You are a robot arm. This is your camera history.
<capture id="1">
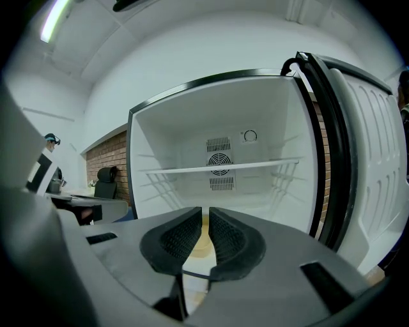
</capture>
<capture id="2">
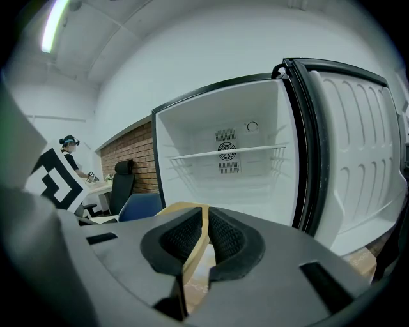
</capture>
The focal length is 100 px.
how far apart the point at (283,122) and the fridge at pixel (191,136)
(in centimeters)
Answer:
39.6 cm
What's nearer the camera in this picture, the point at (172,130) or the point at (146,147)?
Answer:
the point at (172,130)
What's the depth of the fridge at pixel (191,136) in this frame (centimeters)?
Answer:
48.3 cm
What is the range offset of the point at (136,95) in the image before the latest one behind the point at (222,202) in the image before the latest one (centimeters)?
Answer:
18.3 cm
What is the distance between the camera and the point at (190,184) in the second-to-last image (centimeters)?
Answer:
39.6 cm
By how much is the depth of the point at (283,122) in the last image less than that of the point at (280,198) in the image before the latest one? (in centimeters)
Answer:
3.2 cm
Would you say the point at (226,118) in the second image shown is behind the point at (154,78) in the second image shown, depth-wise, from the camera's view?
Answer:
no
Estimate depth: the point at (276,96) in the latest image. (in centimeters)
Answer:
19.0 cm
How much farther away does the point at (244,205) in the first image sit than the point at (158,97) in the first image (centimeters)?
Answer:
15.3 cm
